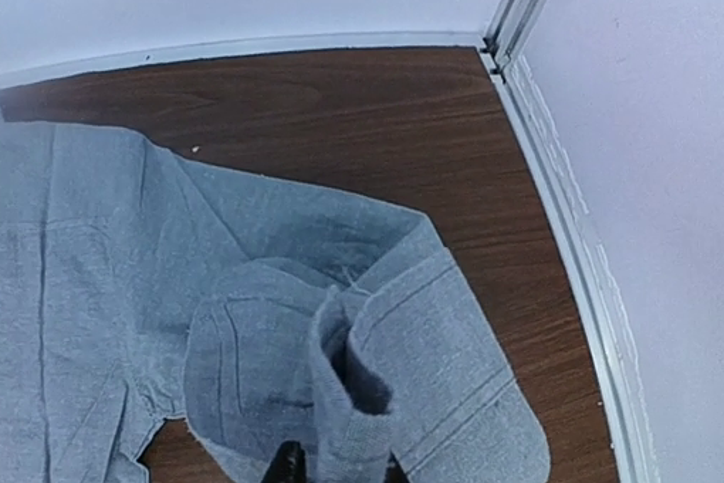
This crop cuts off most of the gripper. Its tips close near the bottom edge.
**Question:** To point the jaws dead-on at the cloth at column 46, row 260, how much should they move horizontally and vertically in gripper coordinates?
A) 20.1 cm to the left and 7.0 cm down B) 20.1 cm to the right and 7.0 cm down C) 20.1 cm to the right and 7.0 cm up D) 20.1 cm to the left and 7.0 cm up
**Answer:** A

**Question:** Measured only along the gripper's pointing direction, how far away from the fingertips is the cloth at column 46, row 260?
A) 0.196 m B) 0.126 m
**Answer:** A

